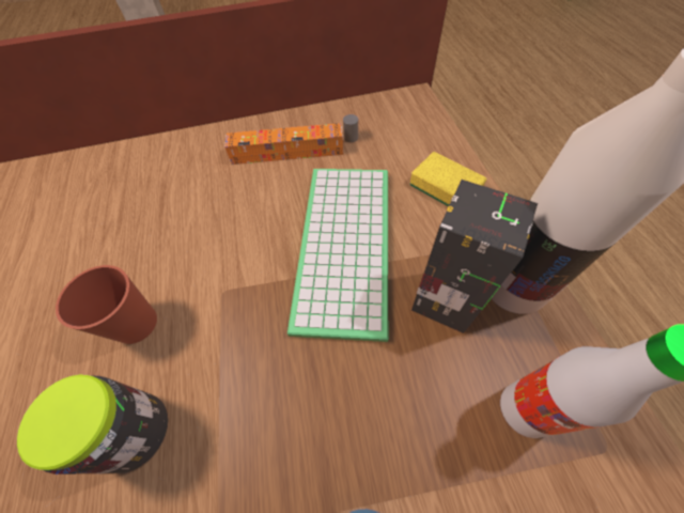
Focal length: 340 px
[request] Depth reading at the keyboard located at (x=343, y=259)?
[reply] 49.6 centimeters
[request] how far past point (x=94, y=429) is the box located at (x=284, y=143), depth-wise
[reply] 30.5 centimeters
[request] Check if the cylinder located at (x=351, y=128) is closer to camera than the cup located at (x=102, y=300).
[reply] no
